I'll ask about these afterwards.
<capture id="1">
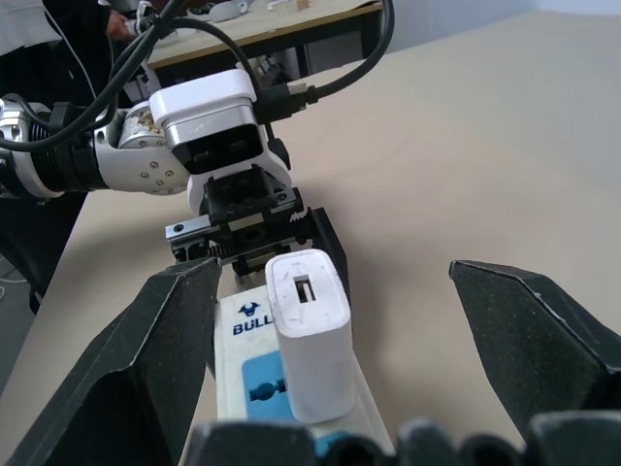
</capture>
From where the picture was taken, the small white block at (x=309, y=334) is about 112 millimeters away.
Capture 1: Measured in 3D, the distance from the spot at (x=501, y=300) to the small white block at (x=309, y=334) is 54 millimeters.
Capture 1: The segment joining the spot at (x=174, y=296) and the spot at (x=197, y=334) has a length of 14 millimeters.
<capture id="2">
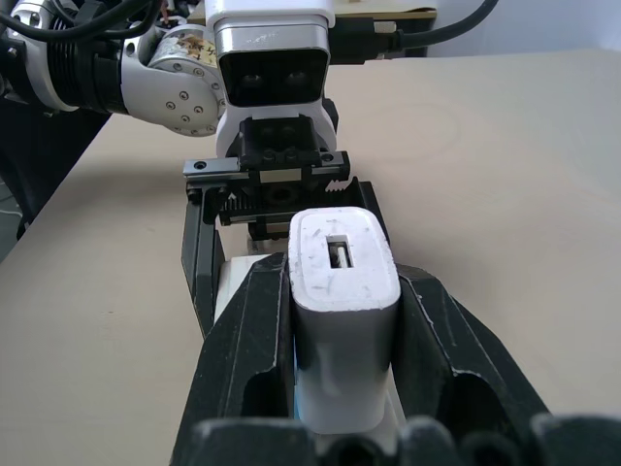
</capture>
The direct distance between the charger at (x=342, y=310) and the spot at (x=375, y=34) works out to 123 millimeters.
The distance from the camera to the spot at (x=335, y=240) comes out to 89 millimeters.
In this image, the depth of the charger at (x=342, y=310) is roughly 72 millimeters.
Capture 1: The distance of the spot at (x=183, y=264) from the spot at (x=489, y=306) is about 73 millimeters.
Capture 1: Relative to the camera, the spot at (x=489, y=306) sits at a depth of 86 millimeters.
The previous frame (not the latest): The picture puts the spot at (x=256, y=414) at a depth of 148 millimeters.
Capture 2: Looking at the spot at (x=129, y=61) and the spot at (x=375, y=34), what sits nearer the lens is the spot at (x=375, y=34).
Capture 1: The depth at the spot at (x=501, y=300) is 81 millimeters.
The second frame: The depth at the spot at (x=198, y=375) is 60 millimeters.
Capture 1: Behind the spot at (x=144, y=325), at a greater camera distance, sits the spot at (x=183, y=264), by 31 millimeters.
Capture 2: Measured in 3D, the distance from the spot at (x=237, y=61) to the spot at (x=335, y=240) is 84 millimeters.
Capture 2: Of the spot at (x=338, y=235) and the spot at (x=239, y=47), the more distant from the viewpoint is the spot at (x=239, y=47).
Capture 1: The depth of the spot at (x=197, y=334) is 83 millimeters.
